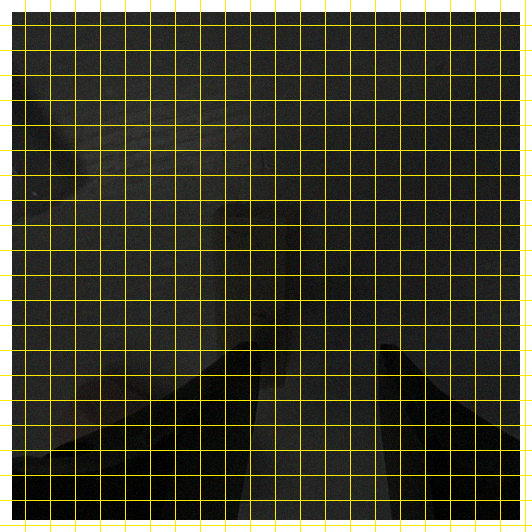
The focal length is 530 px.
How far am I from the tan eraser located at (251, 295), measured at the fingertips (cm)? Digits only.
2.5

